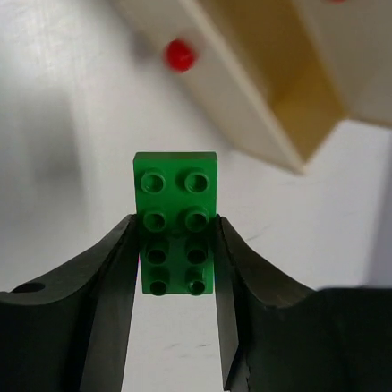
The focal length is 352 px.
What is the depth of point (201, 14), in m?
0.162
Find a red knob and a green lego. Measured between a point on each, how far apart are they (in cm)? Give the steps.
Red knob: pixel (180, 55), depth ≈ 19.8 cm
Green lego: pixel (175, 222), depth ≈ 13.9 cm
Offset in the image plane ≈ 8.8 cm
Depth offset = 19.8 - 13.9 = 5.9 cm
Total distance = √(offset in the image plane² + depth offset²) = √(8.8² + 5.9²) = 10.6 cm
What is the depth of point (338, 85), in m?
0.223
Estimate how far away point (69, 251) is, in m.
0.258
